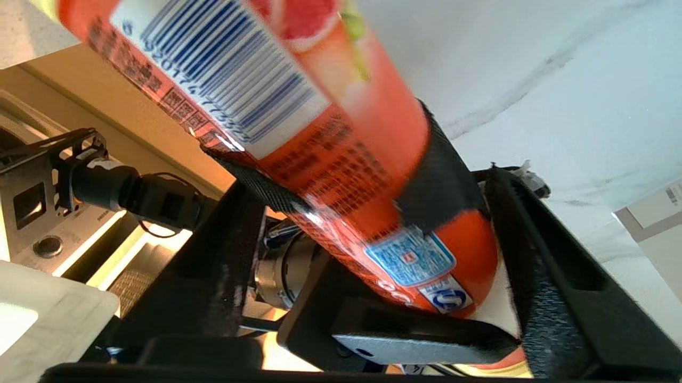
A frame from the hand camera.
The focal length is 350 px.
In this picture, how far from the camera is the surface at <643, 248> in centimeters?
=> The surface at <643, 248> sits about 50.7 cm away.
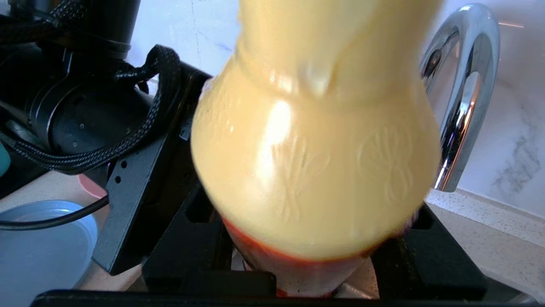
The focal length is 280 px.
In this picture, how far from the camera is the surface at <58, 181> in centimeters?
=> The surface at <58, 181> sits about 52.4 cm away.
